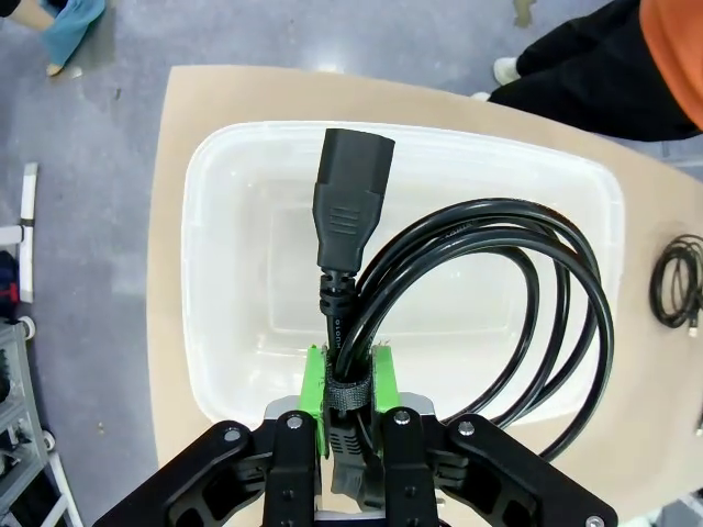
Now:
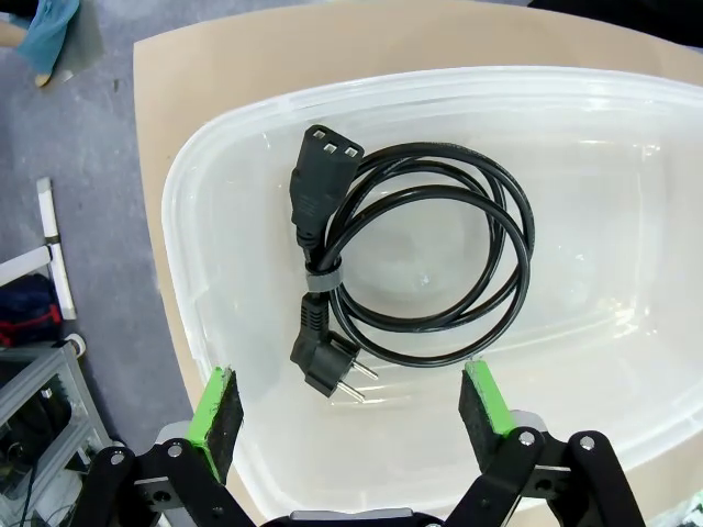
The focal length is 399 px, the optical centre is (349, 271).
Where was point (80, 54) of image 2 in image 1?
[93, 56]
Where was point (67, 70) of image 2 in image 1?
[78, 68]
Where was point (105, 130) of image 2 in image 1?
[99, 133]
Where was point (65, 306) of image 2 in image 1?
[24, 288]
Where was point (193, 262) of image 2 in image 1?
[196, 204]
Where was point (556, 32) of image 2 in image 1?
[467, 112]
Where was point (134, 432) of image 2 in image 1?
[64, 423]
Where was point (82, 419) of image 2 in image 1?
[18, 400]
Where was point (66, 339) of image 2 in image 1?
[19, 320]
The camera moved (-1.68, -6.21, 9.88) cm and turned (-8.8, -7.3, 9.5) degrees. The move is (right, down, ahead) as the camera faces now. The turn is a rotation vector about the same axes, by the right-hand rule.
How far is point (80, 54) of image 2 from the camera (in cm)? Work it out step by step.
In image 1: (93, 56)
Lens distortion: too large to triangulate
Depth: about 95.9 cm
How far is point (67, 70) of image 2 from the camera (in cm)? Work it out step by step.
In image 1: (78, 68)
Lens distortion: too large to triangulate
Depth: about 97.0 cm
